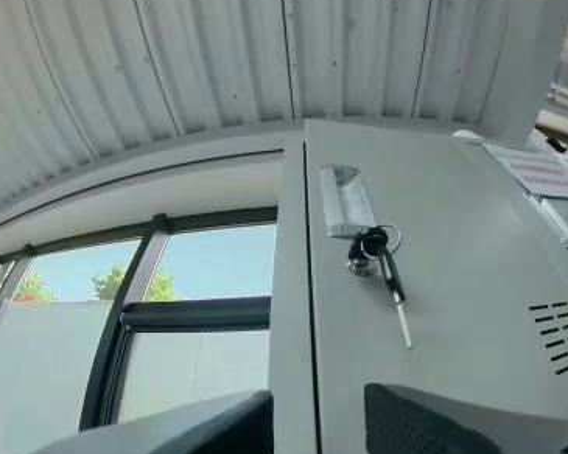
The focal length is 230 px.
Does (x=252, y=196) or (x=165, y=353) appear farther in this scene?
(x=252, y=196)

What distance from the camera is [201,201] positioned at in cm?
140.9

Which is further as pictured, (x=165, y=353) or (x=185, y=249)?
(x=185, y=249)

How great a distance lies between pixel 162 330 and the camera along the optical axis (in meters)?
0.901

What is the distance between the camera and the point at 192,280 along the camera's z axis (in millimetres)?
1167

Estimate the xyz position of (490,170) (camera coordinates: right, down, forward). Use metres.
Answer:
(0.301, -0.099, 0.272)

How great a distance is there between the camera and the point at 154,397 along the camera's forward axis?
0.693m

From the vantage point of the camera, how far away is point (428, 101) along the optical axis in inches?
47.49

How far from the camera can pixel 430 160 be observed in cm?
27.2

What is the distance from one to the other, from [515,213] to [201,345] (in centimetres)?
98.6

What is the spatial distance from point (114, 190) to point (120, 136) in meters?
0.374

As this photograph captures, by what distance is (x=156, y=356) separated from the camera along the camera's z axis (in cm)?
81.7

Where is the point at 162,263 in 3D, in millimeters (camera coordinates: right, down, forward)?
(-705, 192, 1303)

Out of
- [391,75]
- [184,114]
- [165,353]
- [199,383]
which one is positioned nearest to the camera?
[199,383]

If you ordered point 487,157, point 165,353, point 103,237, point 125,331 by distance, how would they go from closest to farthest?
point 487,157 → point 165,353 → point 125,331 → point 103,237

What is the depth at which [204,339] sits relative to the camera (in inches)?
33.05

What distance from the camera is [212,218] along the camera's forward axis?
1.478 m

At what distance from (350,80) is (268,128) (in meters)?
0.526

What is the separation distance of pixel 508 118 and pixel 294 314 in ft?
5.436

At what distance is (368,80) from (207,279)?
1366mm

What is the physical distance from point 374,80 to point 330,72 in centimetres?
24.3

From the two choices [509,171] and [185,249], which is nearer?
[509,171]

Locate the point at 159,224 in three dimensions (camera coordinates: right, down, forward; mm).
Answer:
(-787, -32, 1449)
